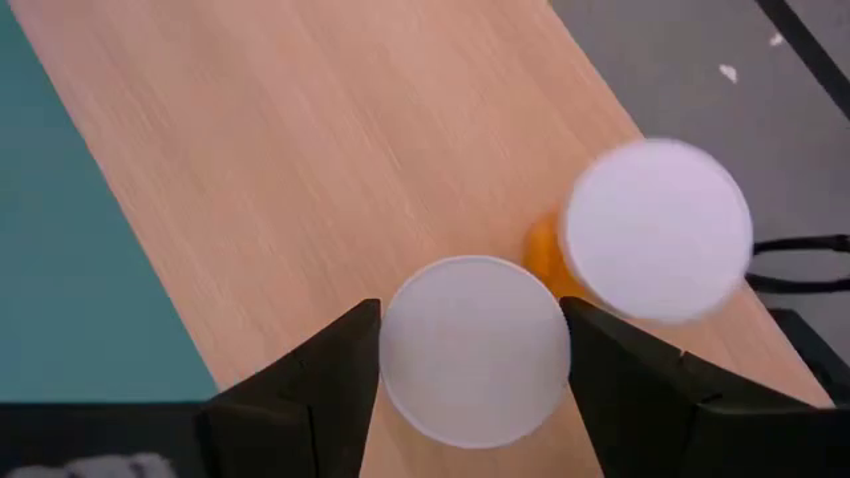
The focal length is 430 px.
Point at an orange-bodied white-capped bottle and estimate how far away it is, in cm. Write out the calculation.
Pixel: (654, 248)
Edges: (582, 176), (716, 307)
Size in the image = √((716 - 582)² + (307 - 176)²) = 187 px
Physical size ≈ 4.2 cm
Depth = focal length × physical size / size in the image = 430 × 4.2 / 187 = 9.7 cm
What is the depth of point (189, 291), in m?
0.159
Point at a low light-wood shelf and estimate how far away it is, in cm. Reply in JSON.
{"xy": [306, 158], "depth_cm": 16.3}
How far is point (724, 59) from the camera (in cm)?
89.6
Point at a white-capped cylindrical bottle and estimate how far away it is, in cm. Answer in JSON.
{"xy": [474, 348], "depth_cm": 9.5}
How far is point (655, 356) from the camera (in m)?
0.072
